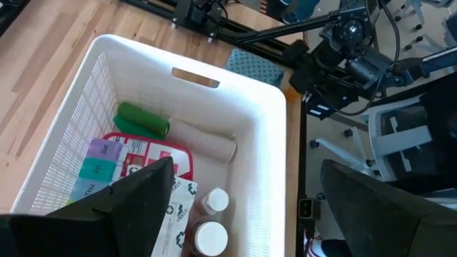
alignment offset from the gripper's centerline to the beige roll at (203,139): left 2.7 inches, down 5.2 inches
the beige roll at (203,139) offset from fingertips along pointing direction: 14.3 inches
